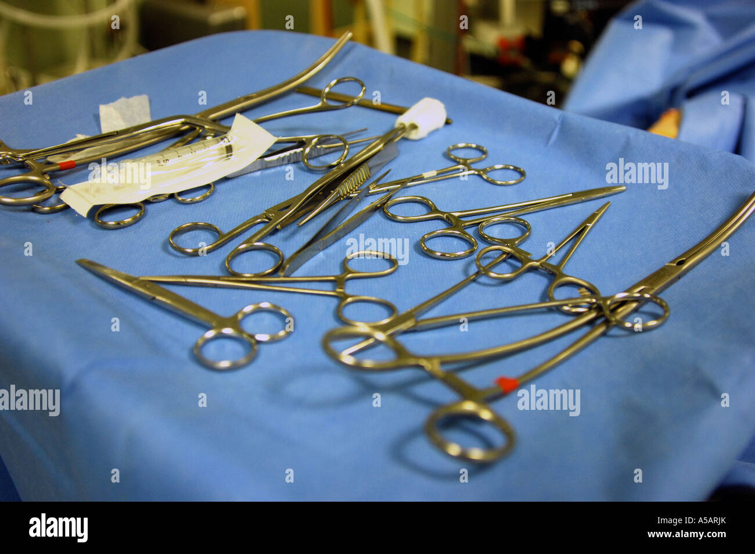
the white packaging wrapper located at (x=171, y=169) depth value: 48.5 centimeters
